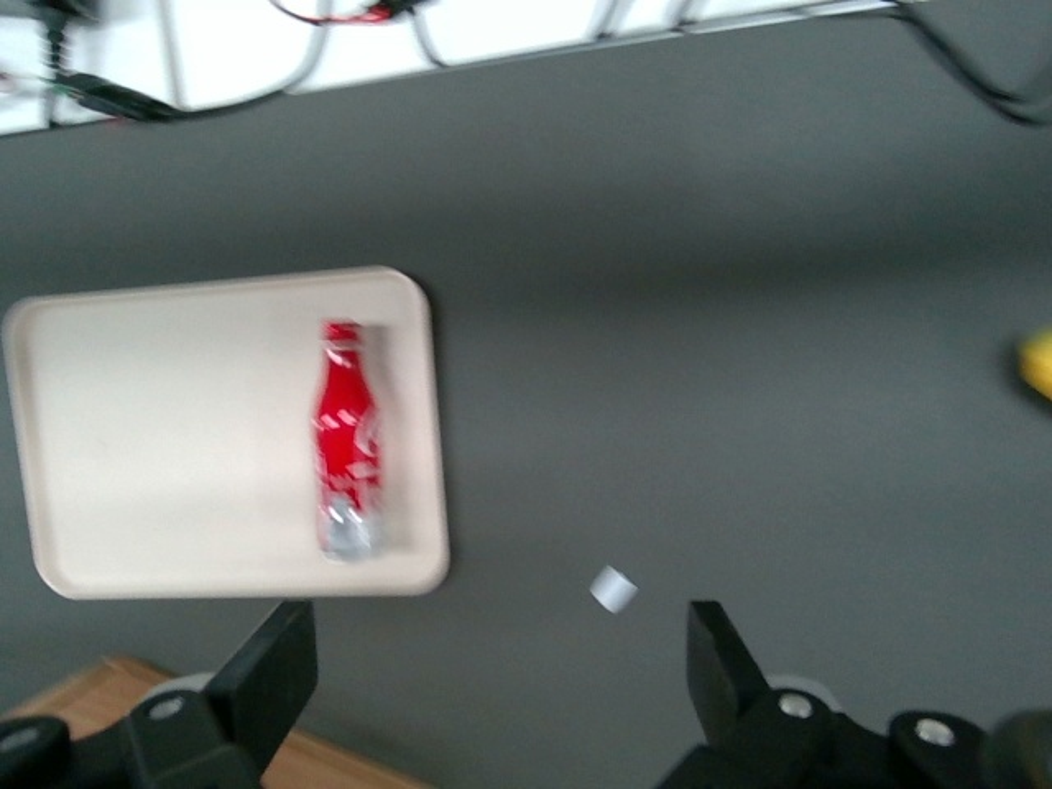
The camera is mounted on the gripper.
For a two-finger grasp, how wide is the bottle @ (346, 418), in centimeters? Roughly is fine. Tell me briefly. To grasp the bottle @ (346, 418), the gripper must open about 5 cm.
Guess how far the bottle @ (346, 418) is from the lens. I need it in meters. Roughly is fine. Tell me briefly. The camera is separated from the bottle @ (346, 418) by 0.49 m.
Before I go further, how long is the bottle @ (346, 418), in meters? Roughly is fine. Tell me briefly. Physically, the bottle @ (346, 418) is about 0.20 m in length.
